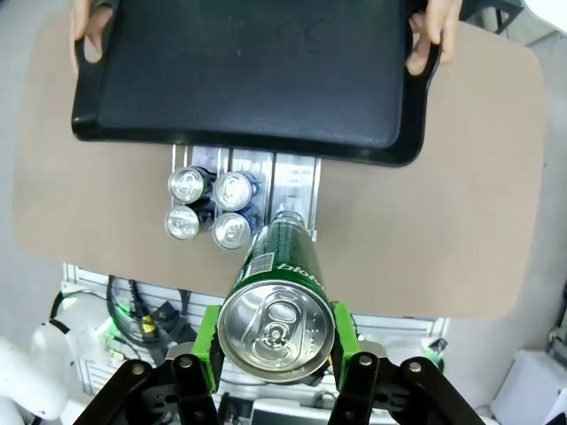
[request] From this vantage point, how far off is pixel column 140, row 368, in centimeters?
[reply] ~9.0 centimeters
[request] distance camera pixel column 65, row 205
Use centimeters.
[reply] ~58.2 centimeters
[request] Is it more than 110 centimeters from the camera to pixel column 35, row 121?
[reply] No
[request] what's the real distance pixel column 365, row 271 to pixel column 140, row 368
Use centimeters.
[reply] ~51.8 centimeters
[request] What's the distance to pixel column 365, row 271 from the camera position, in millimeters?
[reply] ~568 millimeters
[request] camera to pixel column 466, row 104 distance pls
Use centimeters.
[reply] ~51.2 centimeters
